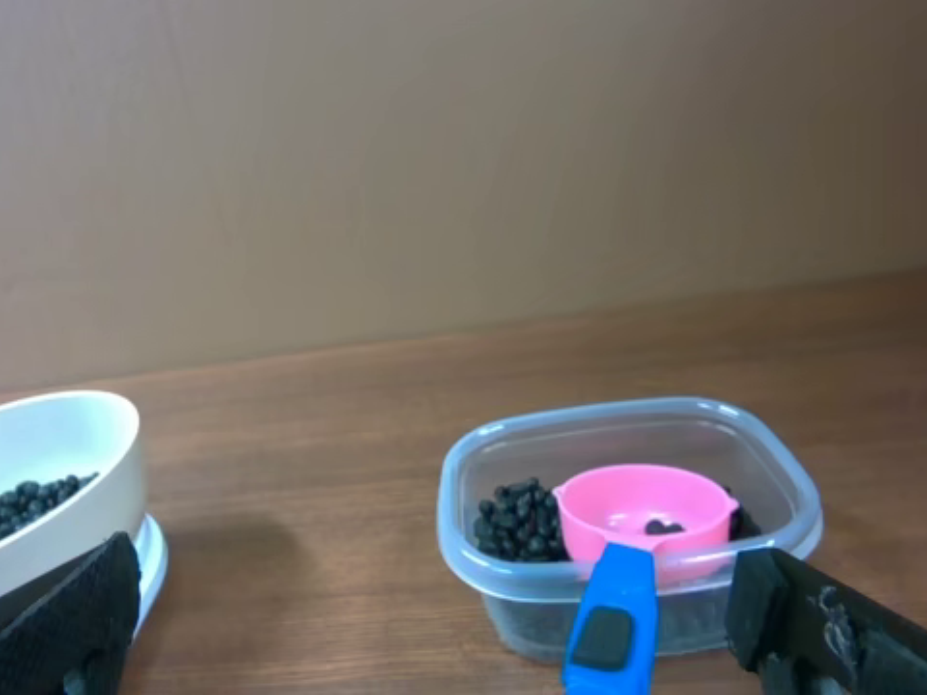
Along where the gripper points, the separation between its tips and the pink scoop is 17.9 cm.
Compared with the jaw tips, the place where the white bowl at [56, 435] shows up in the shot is higher.
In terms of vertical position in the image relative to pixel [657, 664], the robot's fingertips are further up.
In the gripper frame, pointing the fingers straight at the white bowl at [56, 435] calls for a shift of 24.3 cm left and 14.0 cm down.
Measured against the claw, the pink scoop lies right.
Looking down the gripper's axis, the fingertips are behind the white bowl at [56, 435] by 25.6 cm.
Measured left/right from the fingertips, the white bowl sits 24.3 cm left.
